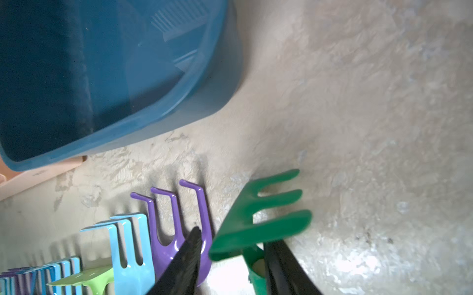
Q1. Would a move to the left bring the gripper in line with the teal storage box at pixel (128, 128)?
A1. Yes.

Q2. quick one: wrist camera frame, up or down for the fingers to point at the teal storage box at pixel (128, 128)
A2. Up.

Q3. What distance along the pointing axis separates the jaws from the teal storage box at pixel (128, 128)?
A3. 2.2 cm.

